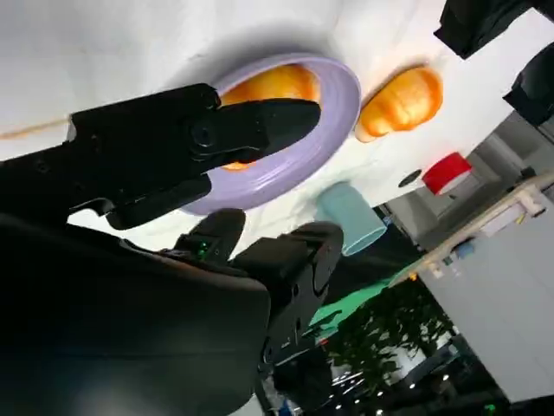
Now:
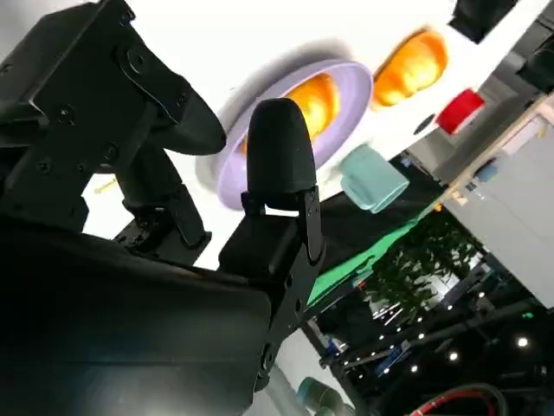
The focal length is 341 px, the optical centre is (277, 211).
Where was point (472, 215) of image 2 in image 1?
[445, 291]
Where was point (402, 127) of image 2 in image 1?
[386, 172]
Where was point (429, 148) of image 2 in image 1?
[412, 213]
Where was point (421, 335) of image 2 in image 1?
[379, 411]
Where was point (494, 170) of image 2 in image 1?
[472, 249]
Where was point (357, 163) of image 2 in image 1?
[335, 199]
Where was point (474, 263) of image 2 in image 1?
[442, 342]
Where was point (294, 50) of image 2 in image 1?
[279, 34]
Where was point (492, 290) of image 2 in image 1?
[457, 375]
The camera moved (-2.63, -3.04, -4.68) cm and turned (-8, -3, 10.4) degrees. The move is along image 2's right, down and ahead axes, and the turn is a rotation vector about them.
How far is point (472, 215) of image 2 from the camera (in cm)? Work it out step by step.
Same point in image 1: (445, 291)
Lens distortion: small
With the camera's turn undone = (445, 291) rotated by (8, 3, -10.4) degrees = (472, 211)
Parallax in y = 211 - 215 = -4 px, too small to triangulate
Estimated depth ≈ 244.7 cm
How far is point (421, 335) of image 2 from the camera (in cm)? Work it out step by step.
Same point in image 1: (379, 411)
Lens distortion: small
With the camera's turn undone = (379, 411) rotated by (8, 3, -10.4) degrees = (420, 333)
Parallax in y = 333 - 335 = -2 px, too small to triangulate
Estimated depth ≈ 431.1 cm
